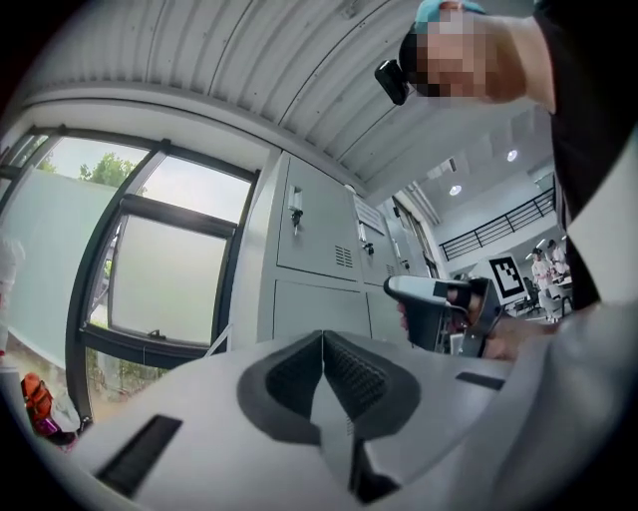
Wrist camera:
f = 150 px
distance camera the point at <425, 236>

212.6 inches

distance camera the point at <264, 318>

10.1 inches

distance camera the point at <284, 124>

46.3 inches

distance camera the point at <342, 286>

16.0 inches

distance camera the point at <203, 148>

39.7 inches

